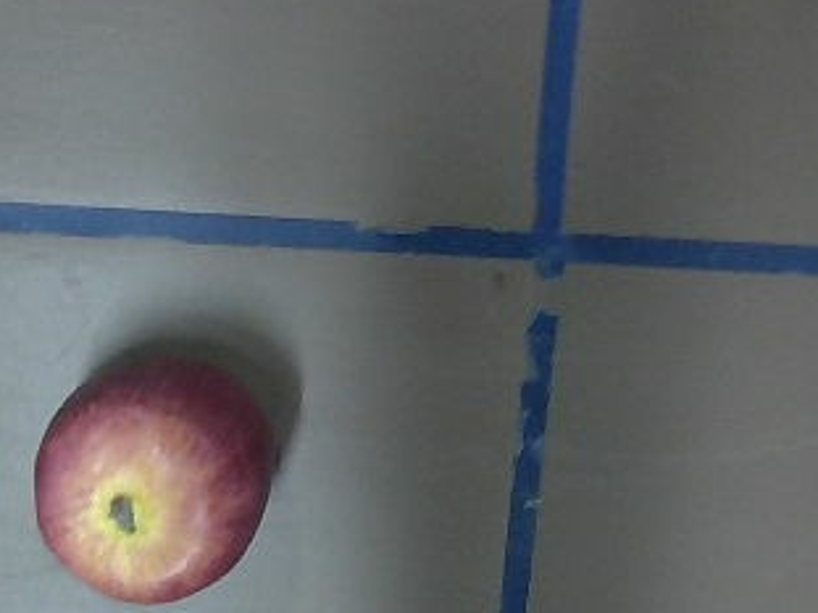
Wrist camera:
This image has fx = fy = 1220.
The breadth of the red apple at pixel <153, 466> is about 7.0 cm.
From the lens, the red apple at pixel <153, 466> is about 36.2 cm away.
